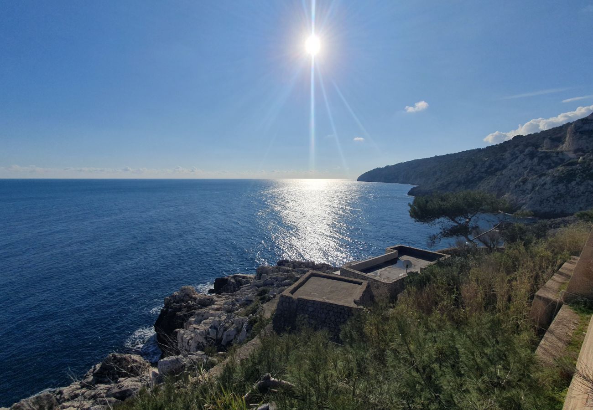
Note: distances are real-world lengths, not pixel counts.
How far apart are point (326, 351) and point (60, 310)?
95.4ft

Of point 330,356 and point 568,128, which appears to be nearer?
point 330,356

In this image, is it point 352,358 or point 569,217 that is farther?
point 569,217

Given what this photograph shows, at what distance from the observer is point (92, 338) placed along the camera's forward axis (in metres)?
19.4

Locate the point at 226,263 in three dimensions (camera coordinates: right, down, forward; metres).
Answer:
(-9.84, 8.25, 34.81)

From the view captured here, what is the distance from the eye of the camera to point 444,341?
376cm

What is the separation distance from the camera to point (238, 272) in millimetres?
32438

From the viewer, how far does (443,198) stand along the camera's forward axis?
71.4 feet

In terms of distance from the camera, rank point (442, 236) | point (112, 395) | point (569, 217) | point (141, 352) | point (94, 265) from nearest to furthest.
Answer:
point (112, 395)
point (141, 352)
point (442, 236)
point (94, 265)
point (569, 217)

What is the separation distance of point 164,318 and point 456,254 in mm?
23160

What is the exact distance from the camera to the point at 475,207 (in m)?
20.8

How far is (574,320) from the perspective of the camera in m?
4.56

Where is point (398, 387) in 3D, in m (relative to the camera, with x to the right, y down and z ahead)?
(1.26, 2.27, 3.09)

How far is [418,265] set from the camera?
18.0 meters

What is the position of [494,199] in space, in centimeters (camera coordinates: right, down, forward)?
(1662, -44, 2091)

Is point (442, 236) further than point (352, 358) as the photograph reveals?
Yes

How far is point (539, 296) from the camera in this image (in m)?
5.34

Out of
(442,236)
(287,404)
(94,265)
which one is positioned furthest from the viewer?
(94,265)

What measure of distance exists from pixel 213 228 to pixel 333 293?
45433mm

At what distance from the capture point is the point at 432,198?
2188cm

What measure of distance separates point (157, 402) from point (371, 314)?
16.1 ft

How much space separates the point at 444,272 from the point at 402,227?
4564 cm

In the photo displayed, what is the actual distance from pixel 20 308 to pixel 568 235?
39107 mm
